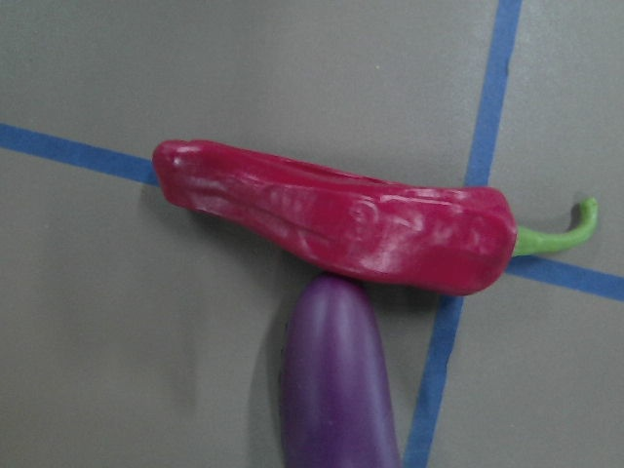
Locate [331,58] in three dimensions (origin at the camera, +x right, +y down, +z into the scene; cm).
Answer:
(-1.0, -8.0, 21.5)

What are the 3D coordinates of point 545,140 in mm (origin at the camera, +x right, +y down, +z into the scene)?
(85, -41, 212)

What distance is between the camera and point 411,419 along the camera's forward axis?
0.681 ft

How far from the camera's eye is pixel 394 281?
0.183 metres

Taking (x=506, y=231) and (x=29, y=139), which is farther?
(x=29, y=139)

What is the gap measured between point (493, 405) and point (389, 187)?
0.354ft

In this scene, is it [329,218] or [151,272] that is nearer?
[329,218]

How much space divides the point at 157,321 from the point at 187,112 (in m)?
0.093

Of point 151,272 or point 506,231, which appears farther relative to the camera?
point 151,272

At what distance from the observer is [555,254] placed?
8.28 inches

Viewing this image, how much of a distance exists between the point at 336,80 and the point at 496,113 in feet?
0.240

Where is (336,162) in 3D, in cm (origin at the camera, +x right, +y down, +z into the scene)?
(-0.8, -3.2, 21.2)

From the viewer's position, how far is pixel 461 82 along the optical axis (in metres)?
0.214

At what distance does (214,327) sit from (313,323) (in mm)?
52

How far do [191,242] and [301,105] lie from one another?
0.255ft

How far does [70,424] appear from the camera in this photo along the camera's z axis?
205mm

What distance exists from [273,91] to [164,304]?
4.17 inches

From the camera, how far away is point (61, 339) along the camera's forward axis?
20.7cm

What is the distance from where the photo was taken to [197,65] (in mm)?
215

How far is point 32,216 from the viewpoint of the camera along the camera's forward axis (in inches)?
8.26

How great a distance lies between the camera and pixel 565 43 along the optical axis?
21.5 centimetres
